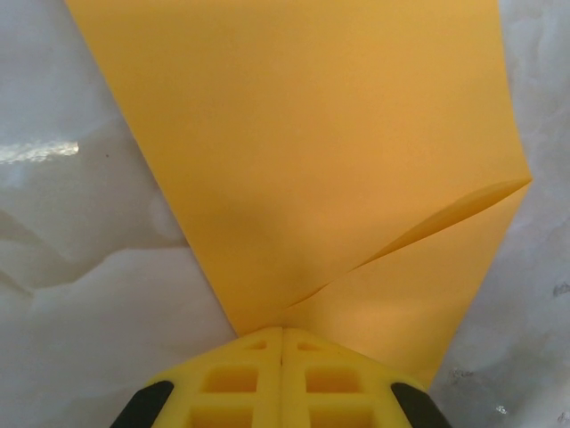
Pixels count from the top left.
| pixel (291, 281) depth value | 87 mm. |
| depth of pixel (345, 106) | 79 mm. |
| pixel (31, 253) z distance from camera | 68 mm. |
| direct distance pixel (43, 181)–pixel (291, 281) | 57 mm. |
| depth diff pixel (545, 17) - pixel (43, 181) | 28 mm. |
